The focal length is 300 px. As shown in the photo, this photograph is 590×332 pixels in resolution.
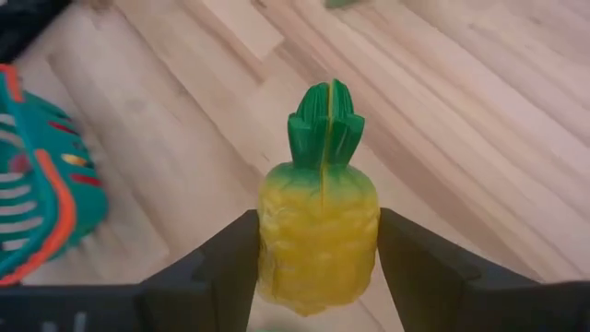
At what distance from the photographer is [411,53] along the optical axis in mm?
326

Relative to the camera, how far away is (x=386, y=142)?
317 mm

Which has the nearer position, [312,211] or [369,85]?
[312,211]

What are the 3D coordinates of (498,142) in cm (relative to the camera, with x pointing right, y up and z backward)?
(20.3, 2.5, -29.3)

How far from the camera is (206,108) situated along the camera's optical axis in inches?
14.69

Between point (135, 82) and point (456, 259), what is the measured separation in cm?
44.4

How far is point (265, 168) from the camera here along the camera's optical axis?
34.2 centimetres

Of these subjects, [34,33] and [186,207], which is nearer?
[186,207]

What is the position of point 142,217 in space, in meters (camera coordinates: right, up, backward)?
(-0.186, -0.062, -0.369)

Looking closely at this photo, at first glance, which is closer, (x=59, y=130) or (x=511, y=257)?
(x=511, y=257)

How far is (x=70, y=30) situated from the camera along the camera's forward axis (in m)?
0.450

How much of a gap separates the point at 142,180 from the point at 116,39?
8.53 inches

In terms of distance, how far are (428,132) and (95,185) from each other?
38.9cm

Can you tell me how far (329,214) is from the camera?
94mm

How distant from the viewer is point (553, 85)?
0.951ft

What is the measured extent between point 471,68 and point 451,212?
0.152 metres

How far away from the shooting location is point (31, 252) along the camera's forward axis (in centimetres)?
29.3

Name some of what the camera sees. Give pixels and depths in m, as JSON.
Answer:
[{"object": "green leafy crown", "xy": [325, 138], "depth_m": 0.097}]
